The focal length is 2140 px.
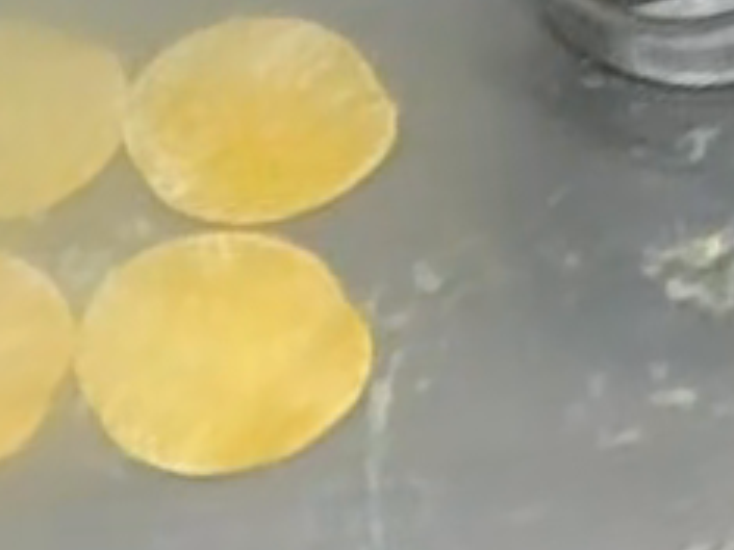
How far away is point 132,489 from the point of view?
0.586 m

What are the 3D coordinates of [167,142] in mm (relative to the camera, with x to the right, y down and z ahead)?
(-62, -41, 664)

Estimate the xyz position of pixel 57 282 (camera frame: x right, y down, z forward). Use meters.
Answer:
(-0.092, 0.002, 0.632)

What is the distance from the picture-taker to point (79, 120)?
0.669 m

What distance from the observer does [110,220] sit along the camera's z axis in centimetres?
64.8

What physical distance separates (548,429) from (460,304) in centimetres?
5.0

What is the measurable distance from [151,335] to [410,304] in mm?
76

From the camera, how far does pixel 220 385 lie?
0.606 metres

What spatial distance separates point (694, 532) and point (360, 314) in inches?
4.55

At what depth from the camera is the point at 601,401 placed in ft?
1.984

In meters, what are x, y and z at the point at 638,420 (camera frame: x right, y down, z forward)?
(0.075, 0.040, 0.600)

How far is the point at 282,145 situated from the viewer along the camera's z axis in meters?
0.667

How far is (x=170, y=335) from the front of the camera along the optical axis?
2.025ft

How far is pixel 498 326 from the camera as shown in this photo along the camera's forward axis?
62.2 cm

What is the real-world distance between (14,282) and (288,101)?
0.353 feet

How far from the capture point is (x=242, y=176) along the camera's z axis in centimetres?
66.0
